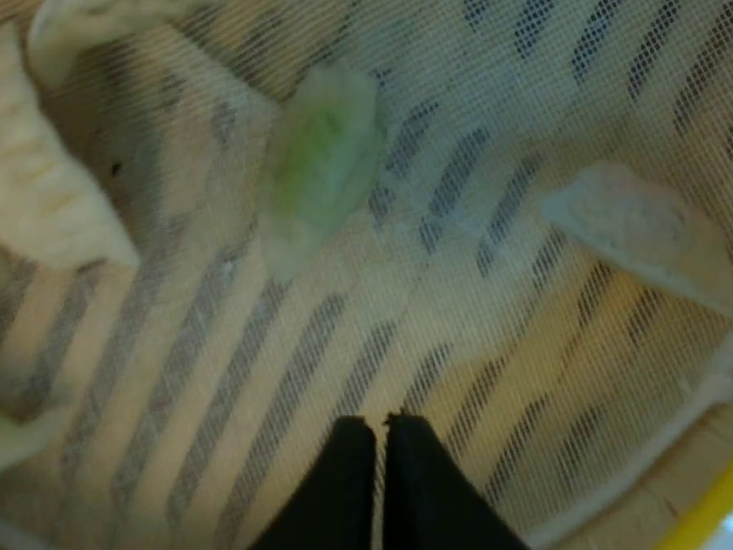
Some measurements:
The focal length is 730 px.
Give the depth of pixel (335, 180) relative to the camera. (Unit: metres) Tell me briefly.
The z-distance from the camera to pixel (335, 180) is 0.156 meters.
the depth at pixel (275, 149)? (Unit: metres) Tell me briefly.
Pixel (275, 149) sits 0.159 meters from the camera.
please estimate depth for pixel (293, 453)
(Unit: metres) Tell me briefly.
Looking through the camera, pixel (293, 453) is about 0.166 meters away.
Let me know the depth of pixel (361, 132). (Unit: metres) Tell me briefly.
The depth of pixel (361, 132) is 0.156 meters.
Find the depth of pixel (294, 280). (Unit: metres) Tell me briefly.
Pixel (294, 280) appears at a camera distance of 0.162 meters.
